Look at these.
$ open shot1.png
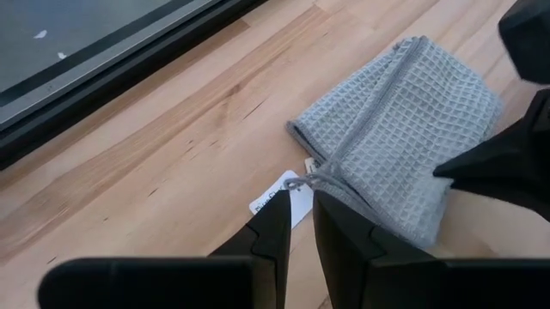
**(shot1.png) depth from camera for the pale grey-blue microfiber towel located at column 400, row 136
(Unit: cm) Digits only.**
23.2

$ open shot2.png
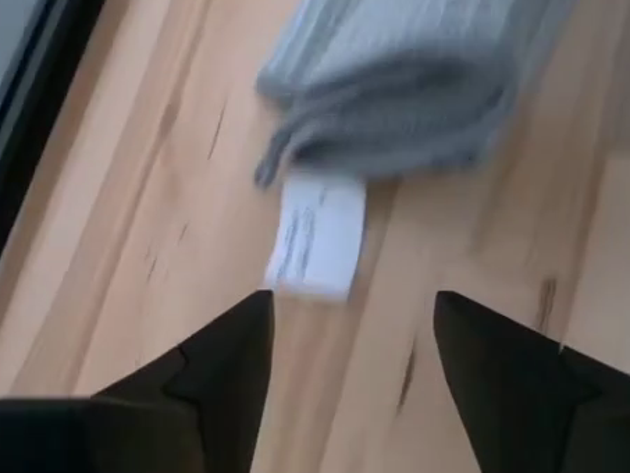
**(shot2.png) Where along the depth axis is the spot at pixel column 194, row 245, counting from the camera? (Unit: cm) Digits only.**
19.4

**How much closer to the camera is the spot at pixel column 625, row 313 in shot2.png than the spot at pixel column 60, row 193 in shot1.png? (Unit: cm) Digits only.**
5.6

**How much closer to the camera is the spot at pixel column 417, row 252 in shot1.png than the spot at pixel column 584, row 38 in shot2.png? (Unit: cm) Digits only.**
11.2

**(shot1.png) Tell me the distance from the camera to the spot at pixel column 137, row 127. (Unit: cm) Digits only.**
23.2

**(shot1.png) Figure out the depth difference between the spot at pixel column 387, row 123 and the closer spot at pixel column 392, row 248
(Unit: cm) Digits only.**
17.4

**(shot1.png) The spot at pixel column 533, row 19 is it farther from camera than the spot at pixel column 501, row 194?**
No

